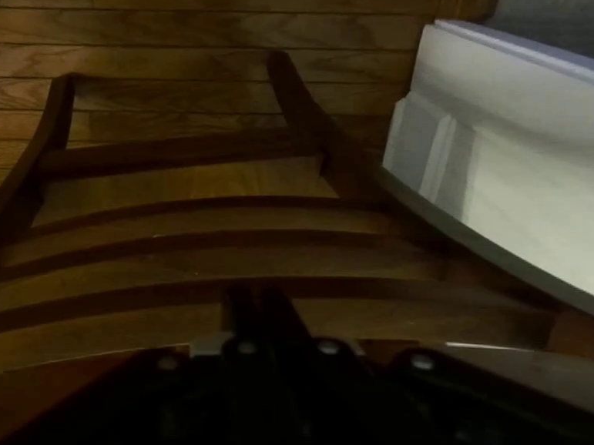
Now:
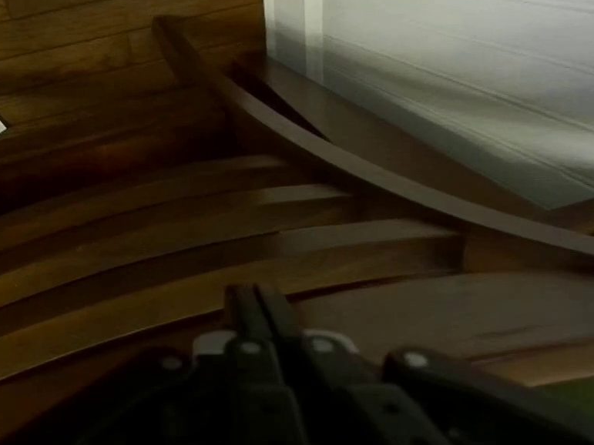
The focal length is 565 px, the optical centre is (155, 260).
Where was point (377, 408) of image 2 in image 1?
on the gripper
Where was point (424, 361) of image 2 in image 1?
on the gripper
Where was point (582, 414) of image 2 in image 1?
on the gripper
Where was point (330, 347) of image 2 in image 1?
on the gripper
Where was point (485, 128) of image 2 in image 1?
hidden
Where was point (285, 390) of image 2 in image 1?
on the gripper
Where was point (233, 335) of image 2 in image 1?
on the gripper
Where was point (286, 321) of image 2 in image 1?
on the gripper
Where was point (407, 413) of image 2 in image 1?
on the gripper
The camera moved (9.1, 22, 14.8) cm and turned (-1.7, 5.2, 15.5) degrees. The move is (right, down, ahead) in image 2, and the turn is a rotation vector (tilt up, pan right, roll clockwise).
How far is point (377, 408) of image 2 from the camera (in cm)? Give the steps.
Match in image 1: it moves with the camera, so can't triangulate
Depth by eye ~ 9.8 cm
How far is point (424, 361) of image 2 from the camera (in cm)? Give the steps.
Match in image 1: it moves with the camera, so can't triangulate
Depth by eye ~ 12.0 cm
